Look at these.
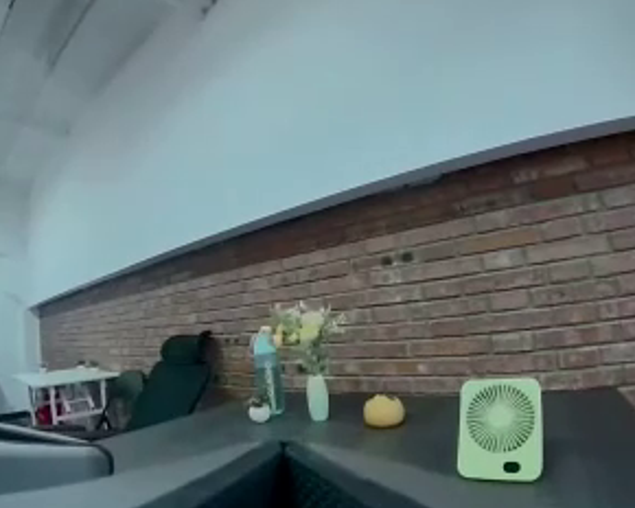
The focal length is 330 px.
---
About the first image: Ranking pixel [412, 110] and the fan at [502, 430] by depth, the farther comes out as pixel [412, 110].
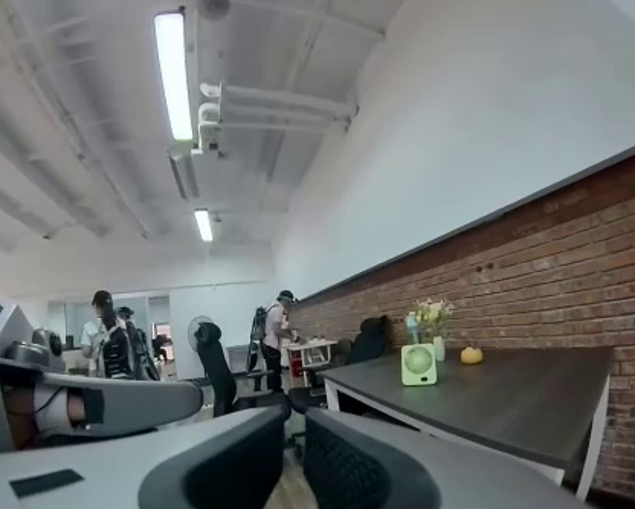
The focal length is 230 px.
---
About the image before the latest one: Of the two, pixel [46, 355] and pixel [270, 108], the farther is pixel [46, 355].
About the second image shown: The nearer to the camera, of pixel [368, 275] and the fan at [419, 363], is the fan at [419, 363].
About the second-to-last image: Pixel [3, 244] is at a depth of 3.1 meters.
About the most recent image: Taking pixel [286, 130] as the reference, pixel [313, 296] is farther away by 0.8 meters.
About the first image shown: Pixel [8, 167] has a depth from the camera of 3.0 meters.
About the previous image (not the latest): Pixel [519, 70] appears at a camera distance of 0.8 meters.
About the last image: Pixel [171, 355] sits 4.1 meters from the camera.
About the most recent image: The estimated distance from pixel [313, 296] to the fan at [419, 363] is 2.5 meters.
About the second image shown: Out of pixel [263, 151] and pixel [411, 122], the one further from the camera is pixel [263, 151].
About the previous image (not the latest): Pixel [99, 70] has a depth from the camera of 2.2 meters.
